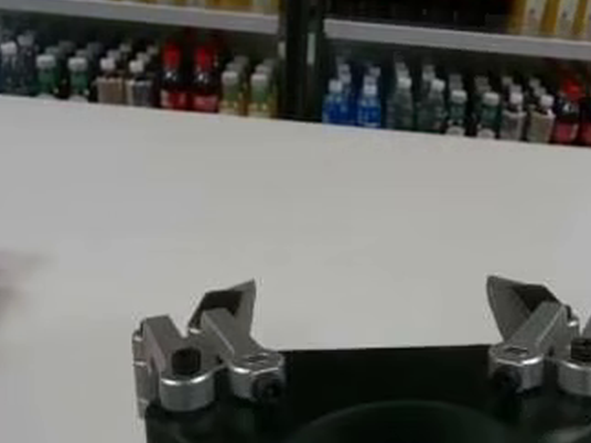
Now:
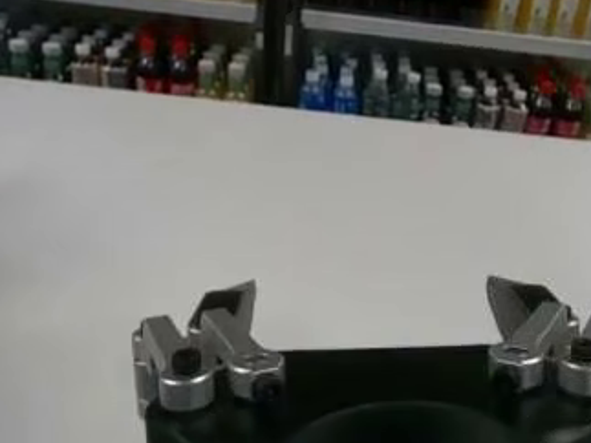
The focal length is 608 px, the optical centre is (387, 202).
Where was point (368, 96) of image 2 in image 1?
[392, 104]
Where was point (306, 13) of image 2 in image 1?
[329, 23]
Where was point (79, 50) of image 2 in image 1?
[104, 65]
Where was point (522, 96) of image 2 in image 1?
[549, 101]
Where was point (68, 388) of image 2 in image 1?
[83, 428]
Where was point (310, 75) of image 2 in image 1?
[333, 85]
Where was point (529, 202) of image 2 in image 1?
[562, 218]
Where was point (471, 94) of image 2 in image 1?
[496, 100]
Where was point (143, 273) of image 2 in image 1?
[162, 301]
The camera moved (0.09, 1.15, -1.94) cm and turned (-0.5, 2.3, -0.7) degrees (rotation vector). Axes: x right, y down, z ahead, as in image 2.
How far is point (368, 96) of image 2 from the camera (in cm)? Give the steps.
Same point in image 1: (392, 104)
Lens distortion: small
With the camera's turn undone = (392, 104) rotated by (0.5, -2.3, 0.7) degrees = (369, 98)
Disparity in y = 98 - 96 = 2 px, too small to triangulate
Depth: about 146.9 cm
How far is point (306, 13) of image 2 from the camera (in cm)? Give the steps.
Same point in image 1: (329, 23)
Lens distortion: small
With the camera's turn undone = (329, 23) rotated by (0.5, -2.3, 0.7) degrees = (306, 16)
Disparity in y = 16 - 13 = 3 px, too small to triangulate
Depth: about 135.2 cm
